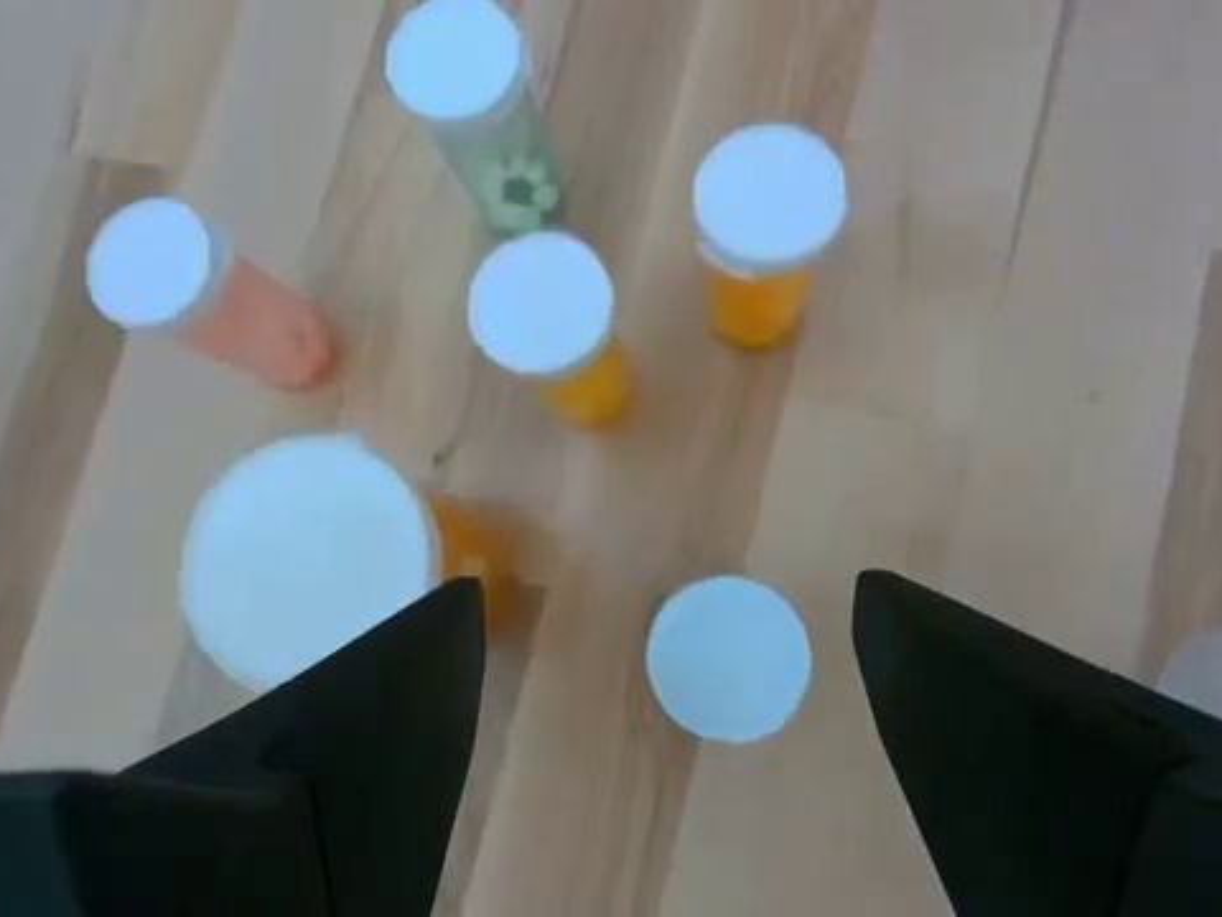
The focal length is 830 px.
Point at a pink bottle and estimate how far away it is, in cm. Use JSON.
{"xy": [176, 284], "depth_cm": 15.6}
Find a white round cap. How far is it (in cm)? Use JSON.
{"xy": [729, 650], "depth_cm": 13.3}
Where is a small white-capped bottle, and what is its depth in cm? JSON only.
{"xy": [459, 59], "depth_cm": 15.5}
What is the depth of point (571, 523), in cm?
20.2
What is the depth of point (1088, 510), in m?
0.186
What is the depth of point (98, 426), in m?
0.223
